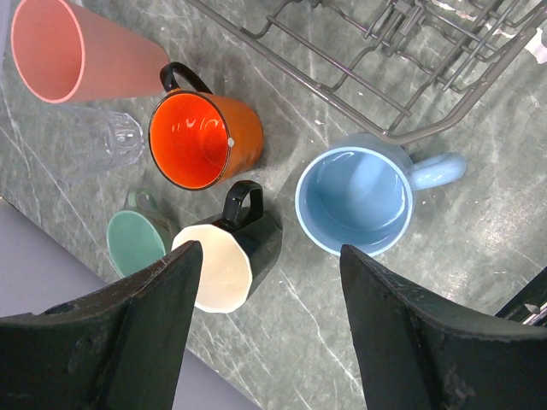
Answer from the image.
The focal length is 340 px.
Which of the mint-green cup or the orange mug at (206,136) would a wiper moving upward from the image's bottom border reach sooner? -> the mint-green cup
To make space for a caption beside the mint-green cup, away from the light-blue mug at (355,200), should the image be padded on the left or right edge? -> left
In the picture, if the black mug at (240,239) slid a little to the left, would the sideways gap between the black mug at (240,239) and the mint-green cup widen? -> no
If the picture were mirrored top-to-bottom, would the orange mug at (206,136) then sit nearer the bottom edge than the black mug at (240,239)? -> yes
If this photo were flipped vertically, top to bottom, would the orange mug at (206,136) be on the right or left side of the light-blue mug at (355,200)? -> left
